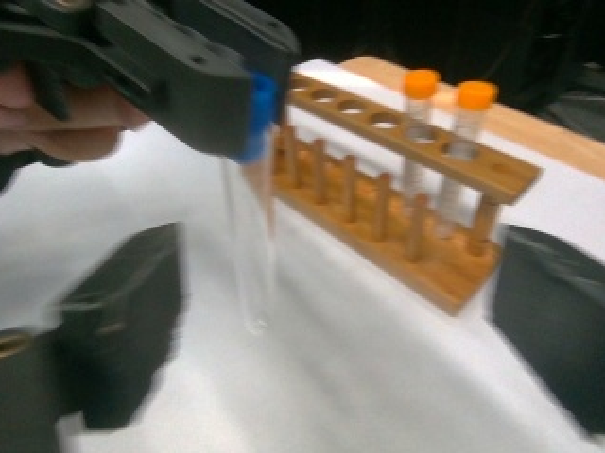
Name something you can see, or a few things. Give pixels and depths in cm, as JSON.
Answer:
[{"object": "wooden rack", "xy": [388, 189], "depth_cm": 27.3}]

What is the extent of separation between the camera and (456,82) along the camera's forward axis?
1.511m

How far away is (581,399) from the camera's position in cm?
7.2

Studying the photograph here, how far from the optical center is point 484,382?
0.240 meters

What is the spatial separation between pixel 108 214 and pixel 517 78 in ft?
5.018

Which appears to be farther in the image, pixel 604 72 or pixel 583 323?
pixel 604 72

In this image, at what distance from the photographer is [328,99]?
33.9 centimetres

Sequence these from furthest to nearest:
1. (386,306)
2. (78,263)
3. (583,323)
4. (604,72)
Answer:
(604,72) → (78,263) → (386,306) → (583,323)

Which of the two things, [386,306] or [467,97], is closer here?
[467,97]

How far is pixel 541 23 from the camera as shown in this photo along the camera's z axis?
4.580ft

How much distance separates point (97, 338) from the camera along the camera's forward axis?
6.3 cm

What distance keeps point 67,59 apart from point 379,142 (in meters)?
0.218

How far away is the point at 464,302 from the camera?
26.9 centimetres

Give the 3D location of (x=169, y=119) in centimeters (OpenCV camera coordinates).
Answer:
(-3.3, -2.6, 10.0)

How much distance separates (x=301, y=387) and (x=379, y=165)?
233 millimetres

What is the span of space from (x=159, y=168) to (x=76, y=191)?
81 millimetres

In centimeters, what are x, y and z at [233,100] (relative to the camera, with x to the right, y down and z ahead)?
(-1.5, -2.7, 8.8)

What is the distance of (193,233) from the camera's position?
34.4 cm
